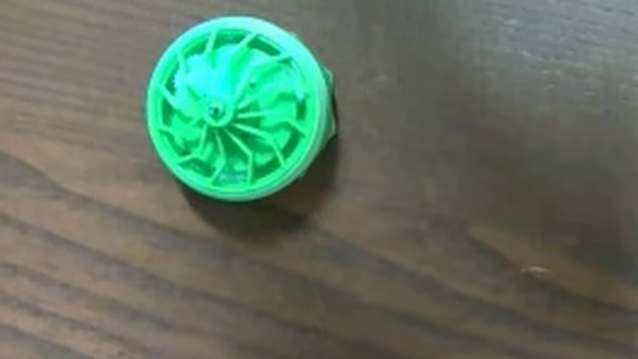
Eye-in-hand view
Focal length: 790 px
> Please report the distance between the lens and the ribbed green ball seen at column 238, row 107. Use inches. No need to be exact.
9 inches or so.
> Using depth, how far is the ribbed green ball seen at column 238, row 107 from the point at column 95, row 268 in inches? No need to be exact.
roughly 3 inches
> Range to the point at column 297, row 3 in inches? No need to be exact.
Looks like 10 inches.
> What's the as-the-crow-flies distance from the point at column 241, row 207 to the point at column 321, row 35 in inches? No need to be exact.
It comes to 2 inches.
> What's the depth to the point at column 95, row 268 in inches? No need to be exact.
Approximately 11 inches.
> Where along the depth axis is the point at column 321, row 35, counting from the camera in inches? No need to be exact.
About 10 inches.
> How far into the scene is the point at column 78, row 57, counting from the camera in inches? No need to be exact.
Its depth is about 11 inches.
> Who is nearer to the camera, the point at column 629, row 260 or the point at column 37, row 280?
The point at column 629, row 260 is closer to the camera.
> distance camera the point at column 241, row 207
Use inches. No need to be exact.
10 inches.
